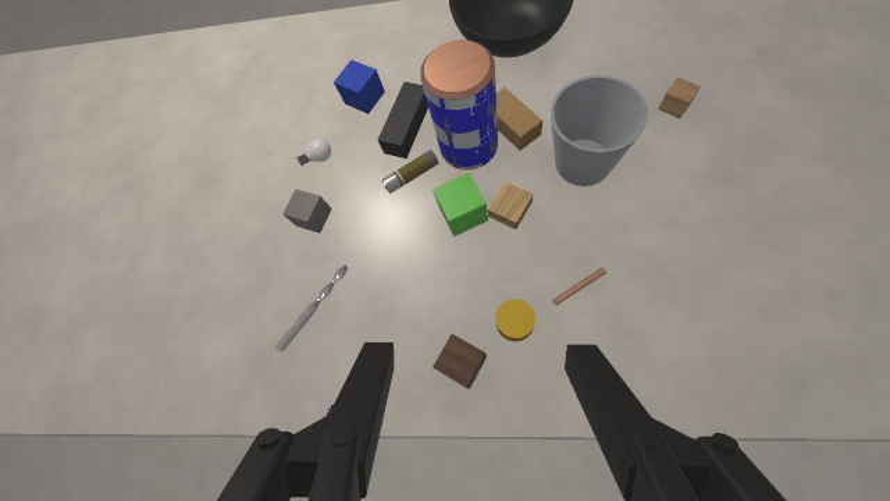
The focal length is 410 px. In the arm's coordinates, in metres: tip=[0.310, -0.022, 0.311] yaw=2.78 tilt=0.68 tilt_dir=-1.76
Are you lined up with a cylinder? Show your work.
Cylinder: pixel (515, 320)
Spot straight below the gripper: (498, 389)
Gap right in the picture ≈ 0.016 m
Gap up in the picture ≈ 0.059 m
Picture right, in the arm's axes = (cos(yaw), sin(yaw)) = (cos(2.78), sin(2.78)) = (-0.935, 0.354)
Picture up, in the arm's axes = (-sin(yaw), cos(yaw)) = (-0.354, -0.935)
Move = gap right × picture right + gap up × picture up = 0.016 × (-0.935, 0.354) + 0.059 × (-0.354, -0.935) = (-0.036, -0.050) m
Target = tip + move = (0.310, -0.022) + (-0.036, -0.050) = (0.274, -0.072) m
Distance to move = √((-0.036)² + (-0.050)²) = 0.062 m
Lined up (within 0.02 m)? 0.062 ≥ 0.02, so no
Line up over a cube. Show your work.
Cube: pixel (460, 361)
Spot straight below the gripper: (498, 389)
Gap right in the picture ≈ -0.032 m
Gap up in the picture ≈ 0.022 m
Picture right, in the arm's axes = (cos(yaw), sin(yaw)) = (cos(2.78), sin(2.78)) = (-0.935, 0.354)
Picture up, in the arm's axes = (-sin(yaw), cos(yaw)) = (-0.354, -0.935)
Move = gap right × picture right + gap up × picture up = -0.032 × (-0.935, 0.354) + 0.022 × (-0.354, -0.935) = (0.022, -0.032) m
Target = tip + move = (0.310, -0.022) + (0.022, -0.032) = (0.332, -0.054) m
Distance to move = √(0.022² + (-0.032)²) = 0.039 m
Already lined up (within 0.02 m)? 0.039 ≥ 0.02, so no
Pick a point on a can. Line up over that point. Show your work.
Can: pixel (462, 102)
Spot straight below the gripper: (498, 389)
Gap right in the picture ≈ -0.021 m
Gap up in the picture ≈ 0.231 m
Picture right, in the arm's axes = (cos(yaw), sin(yaw)) = (cos(2.78), sin(2.78)) = (-0.935, 0.354)
Picture up, in the arm's axes = (-sin(yaw), cos(yaw)) = (-0.354, -0.935)
Move = gap right × picture right + gap up × picture up = -0.021 × (-0.935, 0.354) + 0.231 × (-0.354, -0.935) = (-0.062, -0.223) m
Target = tip + move = (0.310, -0.022) + (-0.062, -0.223) = (0.248, -0.245) m
Distance to move = √((-0.062)² + (-0.223)²) = 0.231 m
Already lined up (within 0.02 m)? 0.231 ≥ 0.02, so no
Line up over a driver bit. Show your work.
Driver bit: pixel (579, 285)
Spot straight below the gripper: (498, 389)
Gap right in the picture ≈ 0.079 m
Gap up in the picture ≈ 0.094 m
Picture right, in the arm's axes = (cos(yaw), sin(yaw)) = (cos(2.78), sin(2.78)) = (-0.935, 0.354)
Picture up, in the arm's axes = (-sin(yaw), cos(yaw)) = (-0.354, -0.935)
Move = gap right × picture right + gap up × picture up = 0.079 × (-0.935, 0.354) + 0.094 × (-0.354, -0.935) = (-0.107, -0.060) m
Target = tip + move = (0.310, -0.022) + (-0.107, -0.060) = (0.203, -0.082) m
Distance to move = √((-0.107)² + (-0.060)²) = 0.123 m
Already lined up (within 0.02 m)? 0.123 ≥ 0.02, so no
